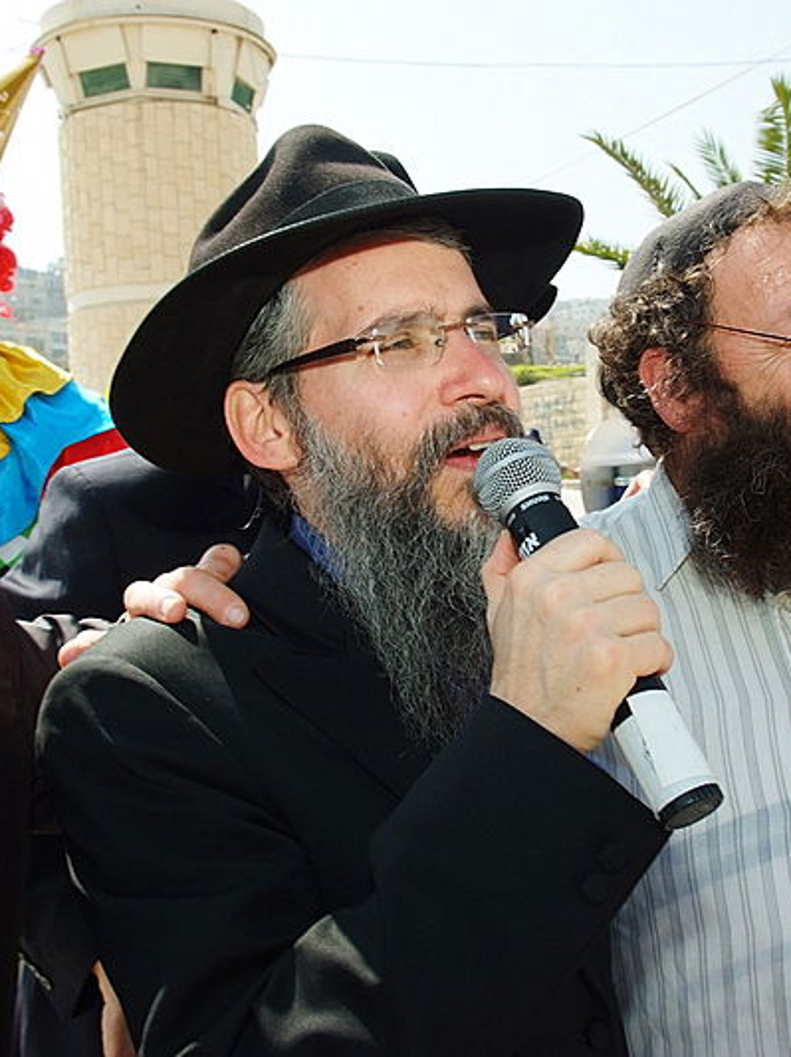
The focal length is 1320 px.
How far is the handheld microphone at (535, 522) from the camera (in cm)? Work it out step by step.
Opposite edges: (496, 443), (691, 825)
True size across the line of sight ≈ 23.4 cm
Size in the image = √((691 - 496)² + (825 - 443)²) = 429 px
Distance from the camera = focal length × true size / size in the image = 1320 × 23.4 / 429 = 72.0 cm
